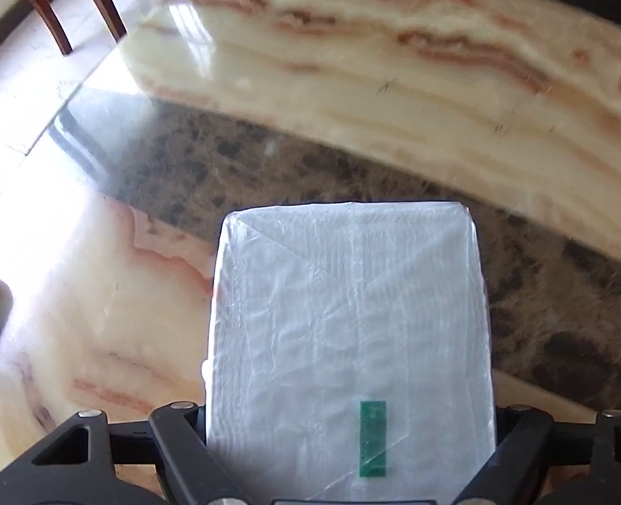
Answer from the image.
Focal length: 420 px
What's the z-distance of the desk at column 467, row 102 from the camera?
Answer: I'd estimate 29.7 cm.
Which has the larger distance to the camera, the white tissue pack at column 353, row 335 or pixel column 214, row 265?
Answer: Pixel column 214, row 265.
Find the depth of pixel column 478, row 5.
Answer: Pixel column 478, row 5 sits about 34.7 cm away.
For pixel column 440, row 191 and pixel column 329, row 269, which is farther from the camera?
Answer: That's pixel column 440, row 191.
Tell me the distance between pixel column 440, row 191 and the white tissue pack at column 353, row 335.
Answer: They're about 19.2 cm apart.
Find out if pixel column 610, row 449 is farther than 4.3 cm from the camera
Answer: yes
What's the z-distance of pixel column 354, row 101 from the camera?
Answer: 31.4 cm from the camera.
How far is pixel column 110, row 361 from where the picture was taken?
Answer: Depth: 26.5 cm.
